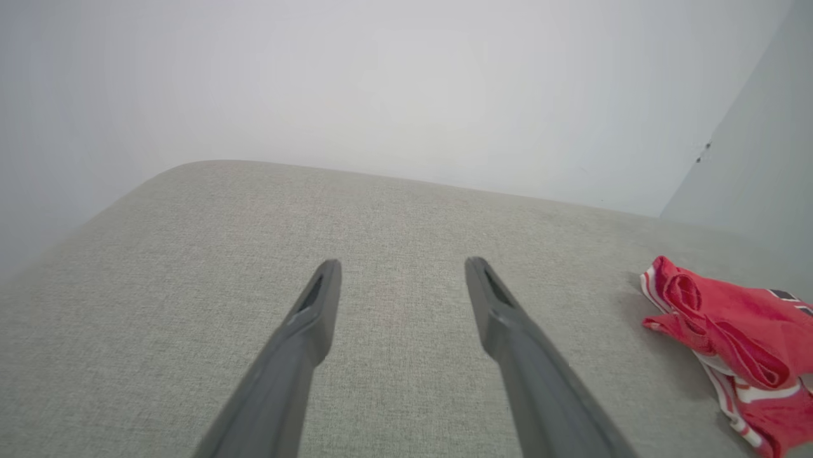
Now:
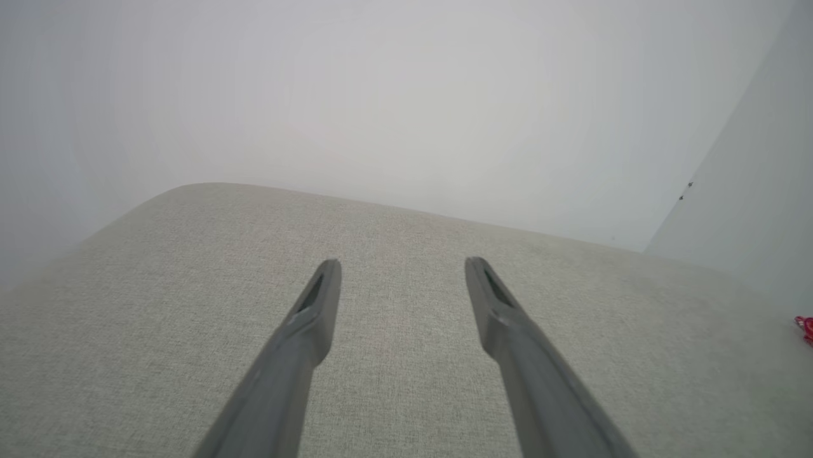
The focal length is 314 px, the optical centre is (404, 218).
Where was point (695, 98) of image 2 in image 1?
[715, 53]
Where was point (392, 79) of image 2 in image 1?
[392, 42]
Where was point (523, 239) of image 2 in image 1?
[534, 206]
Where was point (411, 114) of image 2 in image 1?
[413, 79]
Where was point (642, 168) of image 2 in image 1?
[658, 130]
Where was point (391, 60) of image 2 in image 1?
[390, 21]
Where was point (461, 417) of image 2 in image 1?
[475, 387]
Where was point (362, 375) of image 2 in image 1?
[372, 347]
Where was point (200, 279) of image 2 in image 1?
[202, 256]
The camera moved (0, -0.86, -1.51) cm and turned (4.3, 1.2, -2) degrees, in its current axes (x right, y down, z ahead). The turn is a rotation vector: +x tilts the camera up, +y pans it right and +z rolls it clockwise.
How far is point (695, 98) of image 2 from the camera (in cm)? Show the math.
Same point in image 1: (715, 53)
Lens distortion: too large to triangulate
Depth by eye ≈ 62.5 cm
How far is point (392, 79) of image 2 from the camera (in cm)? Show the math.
Same point in image 1: (392, 42)
Lens distortion: small
Corrected for the turn = (392, 42) rotated by (-4.3, -1.2, 2) degrees = (392, 71)
Parallax in y = 71 - 79 = -8 px, too small to triangulate
Depth by eye ≈ 58.2 cm
